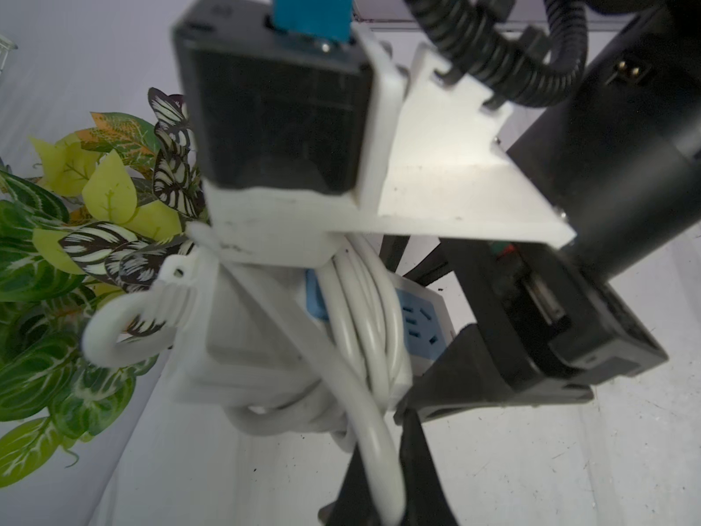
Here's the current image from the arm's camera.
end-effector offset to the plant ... left by 21.0 cm / up by 0.7 cm / forward by 11.6 cm
